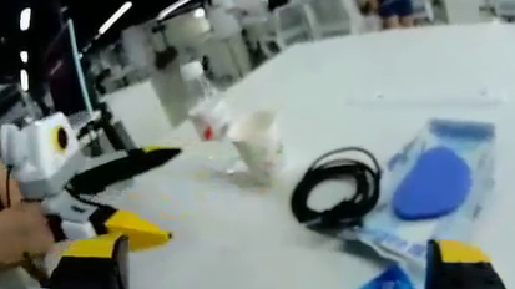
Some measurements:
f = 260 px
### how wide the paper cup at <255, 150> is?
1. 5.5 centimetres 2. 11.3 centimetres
1

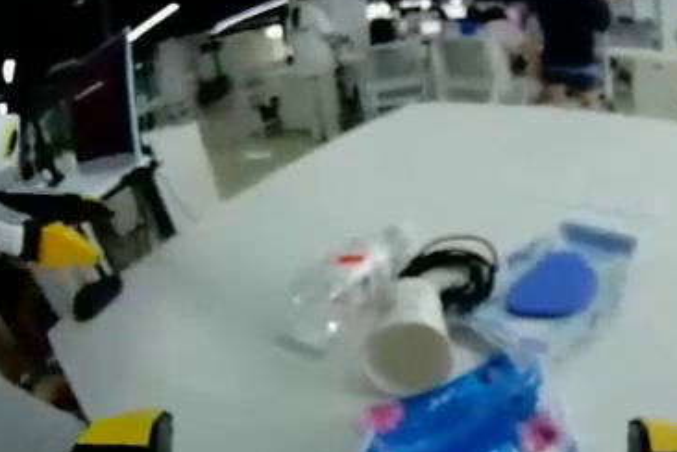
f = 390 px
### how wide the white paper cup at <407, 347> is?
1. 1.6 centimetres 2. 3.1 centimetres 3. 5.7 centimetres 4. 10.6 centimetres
3

